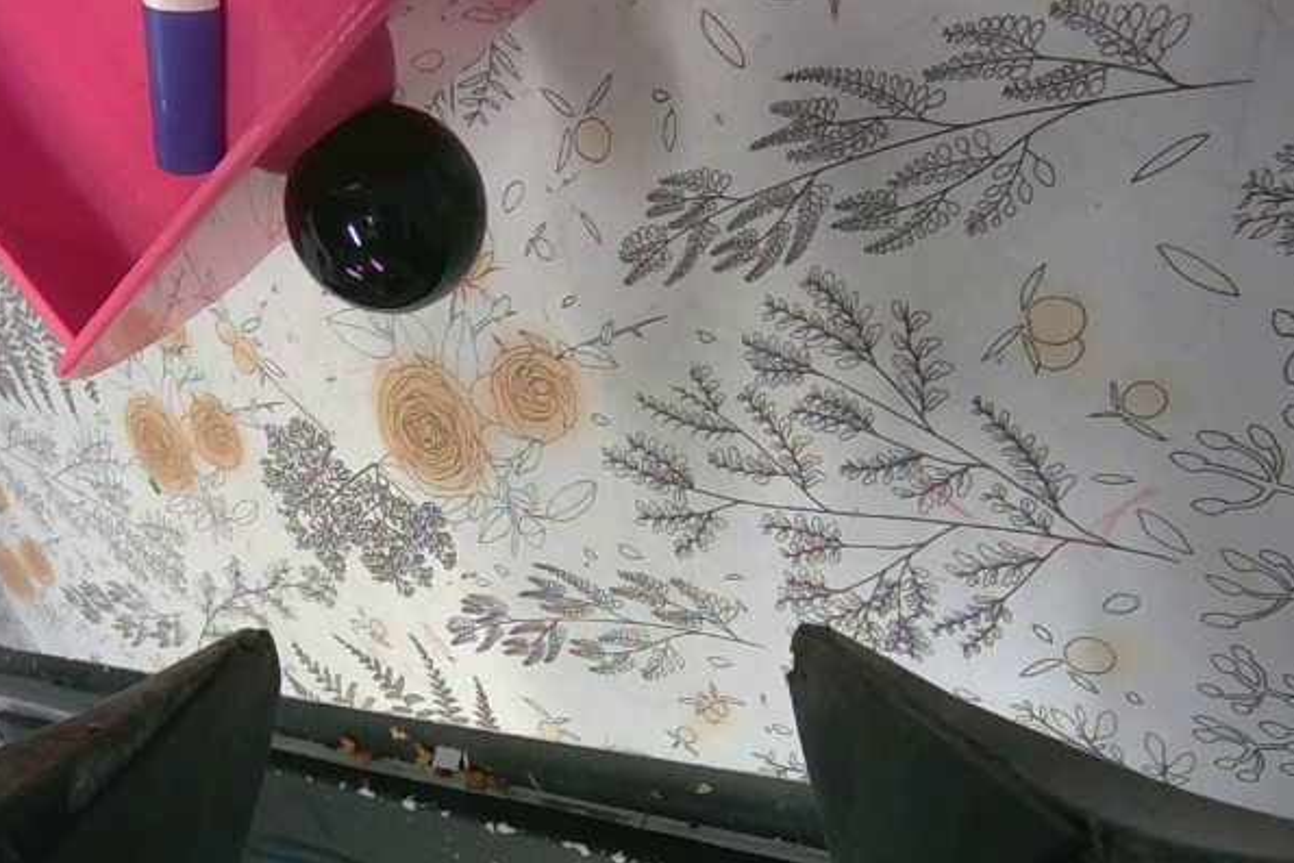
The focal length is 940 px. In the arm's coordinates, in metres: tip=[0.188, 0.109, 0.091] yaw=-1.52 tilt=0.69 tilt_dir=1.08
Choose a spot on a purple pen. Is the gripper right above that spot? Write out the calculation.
Purple pen: pixel (185, 40)
Where the gripper would land: (761, 443)
Error right in the picture ~ -0.082 m
Error up in the picture ~ 0.082 m
Picture right, in the arm's axes = (cos(yaw), sin(yaw)) = (cos(-1.52), sin(-1.52)) = (0.051, -0.999)
Picture up, in the arm's axes = (-sin(yaw), cos(yaw)) = (0.999, 0.051)
Move = error right * picture right + error up * picture up = -0.082 * (0.051, -0.999) + 0.082 * (0.999, 0.051) = (0.078, 0.086) m
Goal = tip + move = (0.188, 0.109) + (0.078, 0.086) = (0.266, 0.195) m
Length of the move = sqrt(0.078**2 + 0.086**2) = 0.116 m
Lined up (within 0.02 m)? 0.116 >= 0.02, so no
